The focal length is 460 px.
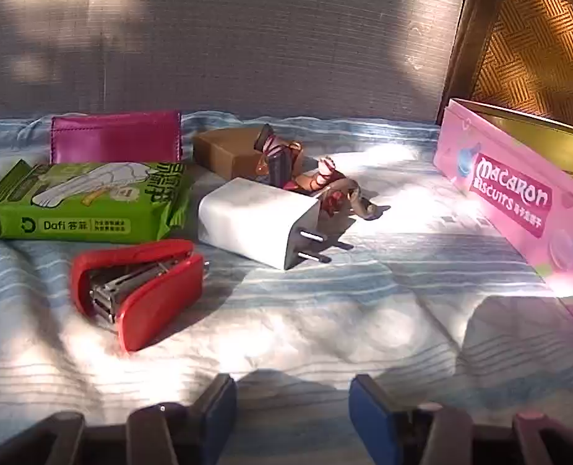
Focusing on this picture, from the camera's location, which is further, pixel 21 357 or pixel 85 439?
pixel 21 357

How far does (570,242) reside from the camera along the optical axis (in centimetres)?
24.5

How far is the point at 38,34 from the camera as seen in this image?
34.8 centimetres

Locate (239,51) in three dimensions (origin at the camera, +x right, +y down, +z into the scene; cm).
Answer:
(-4.4, -17.0, 40.5)

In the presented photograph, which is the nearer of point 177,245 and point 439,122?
point 177,245

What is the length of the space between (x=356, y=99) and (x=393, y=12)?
0.099 meters

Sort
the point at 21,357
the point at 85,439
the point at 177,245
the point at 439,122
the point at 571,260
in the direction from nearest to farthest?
the point at 85,439 < the point at 21,357 < the point at 177,245 < the point at 571,260 < the point at 439,122

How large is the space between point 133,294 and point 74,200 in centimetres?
9.6

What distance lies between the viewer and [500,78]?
1.492 feet

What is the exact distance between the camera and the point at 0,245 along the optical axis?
0.217 metres

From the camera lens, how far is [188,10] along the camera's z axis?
37.5 centimetres

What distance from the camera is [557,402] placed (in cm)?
16.8

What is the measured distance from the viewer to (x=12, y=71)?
0.358 metres

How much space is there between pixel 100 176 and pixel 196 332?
0.134m

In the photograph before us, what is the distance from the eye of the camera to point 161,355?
173 millimetres

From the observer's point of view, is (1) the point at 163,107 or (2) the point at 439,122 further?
(2) the point at 439,122

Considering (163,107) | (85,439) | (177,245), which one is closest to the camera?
(85,439)

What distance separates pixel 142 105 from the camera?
410 millimetres

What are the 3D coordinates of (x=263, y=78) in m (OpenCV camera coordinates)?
(-0.022, -0.148, 0.423)

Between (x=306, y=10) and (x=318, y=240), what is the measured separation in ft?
0.860

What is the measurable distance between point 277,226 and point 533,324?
14.7cm

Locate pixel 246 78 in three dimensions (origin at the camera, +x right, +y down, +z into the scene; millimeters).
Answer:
(-38, -146, 420)

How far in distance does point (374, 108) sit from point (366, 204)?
0.193 metres
